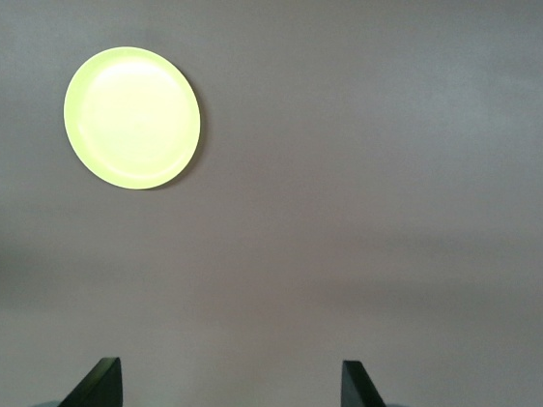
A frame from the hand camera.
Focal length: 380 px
To point right at the yellow plate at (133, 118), I need to shift 0.16 metres left and 0.18 metres up.
